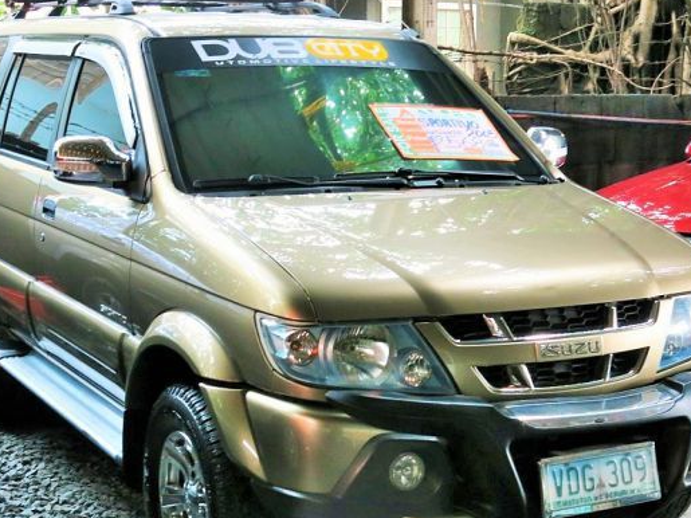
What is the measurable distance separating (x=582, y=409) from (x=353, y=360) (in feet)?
2.07

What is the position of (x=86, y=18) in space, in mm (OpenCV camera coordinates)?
(-1049, -975, 4669)

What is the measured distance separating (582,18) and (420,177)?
7.89 m

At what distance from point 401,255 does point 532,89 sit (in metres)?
8.17

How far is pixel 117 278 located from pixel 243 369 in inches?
35.6

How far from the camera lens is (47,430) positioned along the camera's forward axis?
5383 mm

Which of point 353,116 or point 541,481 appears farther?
point 353,116

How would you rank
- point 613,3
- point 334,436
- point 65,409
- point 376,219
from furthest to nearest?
1. point 613,3
2. point 65,409
3. point 376,219
4. point 334,436

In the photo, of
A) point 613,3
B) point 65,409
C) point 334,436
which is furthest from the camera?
point 613,3

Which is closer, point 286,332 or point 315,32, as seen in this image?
point 286,332

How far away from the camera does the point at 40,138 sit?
185 inches

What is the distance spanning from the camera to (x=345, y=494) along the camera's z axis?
116 inches

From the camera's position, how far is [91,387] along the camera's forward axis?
14.0 ft

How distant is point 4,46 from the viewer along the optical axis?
539 cm

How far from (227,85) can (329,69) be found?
15.9 inches

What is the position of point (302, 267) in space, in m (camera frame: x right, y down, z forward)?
(-0.12, 0.02, 3.13)

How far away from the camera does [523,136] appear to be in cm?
440

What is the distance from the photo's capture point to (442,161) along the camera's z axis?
4.05 meters

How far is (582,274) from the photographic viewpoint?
10.6 ft

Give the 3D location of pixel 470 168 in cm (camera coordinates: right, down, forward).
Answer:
(44, -32, 408)

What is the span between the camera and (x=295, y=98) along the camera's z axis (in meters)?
4.07

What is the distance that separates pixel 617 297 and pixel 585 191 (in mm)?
966
